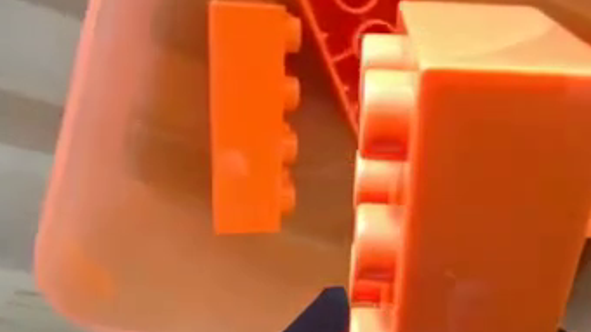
the studded orange plastic brick at pixel <473, 230> z distance from camera = 6.1 cm
the surface at <345, 16> z distance from camera = 16.3 cm
the translucent orange plastic tray at pixel <136, 126> z distance from camera = 19.0 cm
the surface at <204, 63> z distance from camera = 18.5 cm
the surface at <54, 292> z distance from camera = 13.3 cm
the surface at <473, 282> z distance from camera = 6.3 cm
estimated 3D distance, the studded orange plastic brick at pixel <473, 230> to the translucent orange plastic tray at pixel <136, 126> = 14.8 cm
